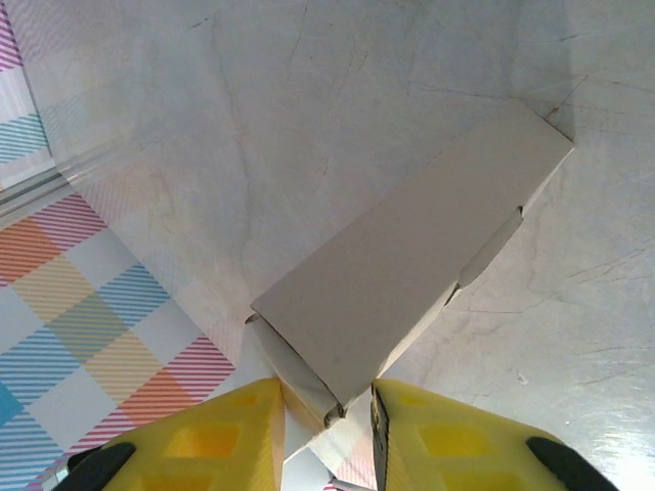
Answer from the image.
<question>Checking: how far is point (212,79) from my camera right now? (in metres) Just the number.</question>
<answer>0.257</answer>
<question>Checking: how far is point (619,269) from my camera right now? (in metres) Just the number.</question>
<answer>0.159</answer>
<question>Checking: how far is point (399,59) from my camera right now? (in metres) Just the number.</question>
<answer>0.168</answer>
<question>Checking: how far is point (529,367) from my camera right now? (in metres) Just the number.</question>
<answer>0.223</answer>
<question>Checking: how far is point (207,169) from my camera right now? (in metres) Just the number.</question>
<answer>0.330</answer>
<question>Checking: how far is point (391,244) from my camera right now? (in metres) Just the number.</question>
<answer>0.100</answer>
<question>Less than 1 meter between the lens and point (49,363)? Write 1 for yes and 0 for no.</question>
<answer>1</answer>
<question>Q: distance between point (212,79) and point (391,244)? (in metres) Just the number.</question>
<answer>0.209</answer>
